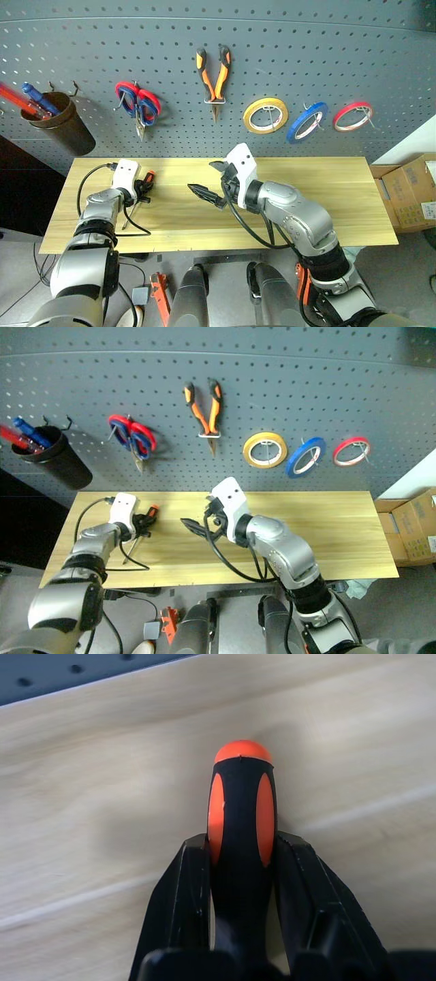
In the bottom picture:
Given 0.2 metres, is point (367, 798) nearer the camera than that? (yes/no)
Yes.
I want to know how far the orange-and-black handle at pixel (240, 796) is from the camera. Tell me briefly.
The range from the camera to the orange-and-black handle at pixel (240, 796) is 0.091 metres.
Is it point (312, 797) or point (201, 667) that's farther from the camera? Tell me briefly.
Of point (312, 797) and point (201, 667), the camera is farther from point (201, 667).
